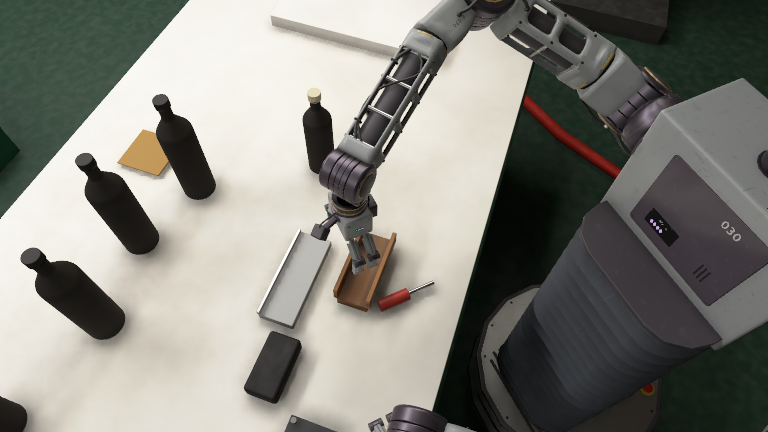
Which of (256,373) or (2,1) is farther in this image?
(2,1)

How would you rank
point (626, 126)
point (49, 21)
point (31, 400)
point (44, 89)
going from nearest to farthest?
1. point (626, 126)
2. point (31, 400)
3. point (44, 89)
4. point (49, 21)

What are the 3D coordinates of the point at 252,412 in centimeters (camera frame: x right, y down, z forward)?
(-26.0, 38.9, 105.9)

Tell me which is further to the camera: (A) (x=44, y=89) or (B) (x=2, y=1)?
(B) (x=2, y=1)

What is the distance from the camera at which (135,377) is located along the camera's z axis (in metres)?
1.089

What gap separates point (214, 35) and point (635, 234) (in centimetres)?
131.2

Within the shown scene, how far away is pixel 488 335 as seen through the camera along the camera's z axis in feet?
5.815

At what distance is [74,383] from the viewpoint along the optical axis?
42.49 inches

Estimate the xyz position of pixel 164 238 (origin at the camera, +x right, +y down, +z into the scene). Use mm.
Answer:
(-517, 53, 1260)

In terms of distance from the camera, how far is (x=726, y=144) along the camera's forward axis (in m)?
0.832

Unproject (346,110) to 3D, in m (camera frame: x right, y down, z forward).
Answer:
(-0.104, -0.294, 1.490)

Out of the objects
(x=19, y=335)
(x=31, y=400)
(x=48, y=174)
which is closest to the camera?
(x=31, y=400)

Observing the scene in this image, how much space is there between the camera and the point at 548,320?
1275 mm

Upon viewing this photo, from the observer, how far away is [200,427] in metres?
1.042

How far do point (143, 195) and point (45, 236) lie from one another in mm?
232

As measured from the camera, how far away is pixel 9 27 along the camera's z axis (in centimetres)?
288.2

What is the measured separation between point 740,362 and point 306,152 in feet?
5.924

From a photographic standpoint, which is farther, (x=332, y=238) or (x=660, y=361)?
(x=332, y=238)

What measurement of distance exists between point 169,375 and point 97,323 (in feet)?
0.574

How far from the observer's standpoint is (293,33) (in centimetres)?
165.3

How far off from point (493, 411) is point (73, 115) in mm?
2313

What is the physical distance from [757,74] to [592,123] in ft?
3.377

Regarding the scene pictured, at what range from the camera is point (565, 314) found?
119.2 centimetres
